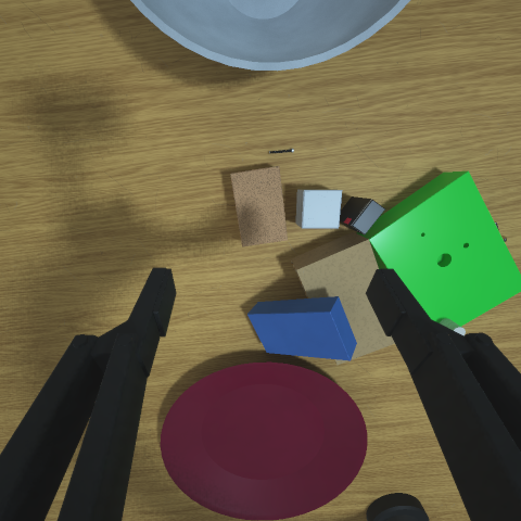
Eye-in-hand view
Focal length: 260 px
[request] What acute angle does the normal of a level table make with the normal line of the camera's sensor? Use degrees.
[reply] 16°
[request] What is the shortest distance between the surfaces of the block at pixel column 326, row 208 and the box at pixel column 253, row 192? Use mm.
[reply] 14 mm
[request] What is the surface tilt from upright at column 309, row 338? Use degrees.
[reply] 54°
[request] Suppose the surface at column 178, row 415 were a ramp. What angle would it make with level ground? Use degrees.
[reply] 25°
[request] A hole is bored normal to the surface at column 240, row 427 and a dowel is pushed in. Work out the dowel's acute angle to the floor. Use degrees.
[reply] 90°
